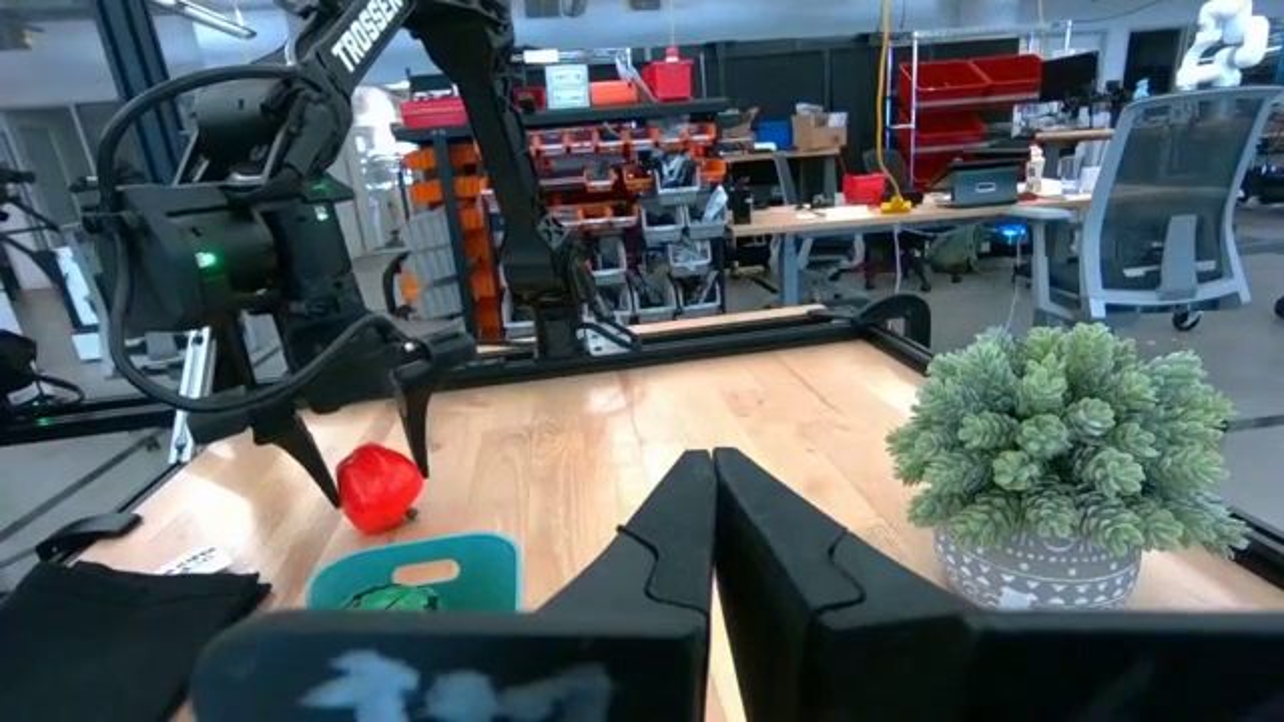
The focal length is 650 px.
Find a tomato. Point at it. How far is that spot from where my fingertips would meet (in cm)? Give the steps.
Where the fingertips would meet: at (708, 473), depth ≈ 10.9 cm
Tomato: at (378, 488), depth ≈ 44.3 cm
Ahead = object depth - fingertip depth = 44.3 - 10.9 = 33.4 cm
Right of the fingertips ≈ -19.3 cm
Down from the fingertips ≈ 6.7 cm
Total distance = √(ahead² + right² + down²) = √(33.4² + (-19.3)² + 6.7²) = 39.2 cm
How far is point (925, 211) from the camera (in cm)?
238.0
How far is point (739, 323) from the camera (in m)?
0.818
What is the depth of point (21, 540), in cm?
205.0
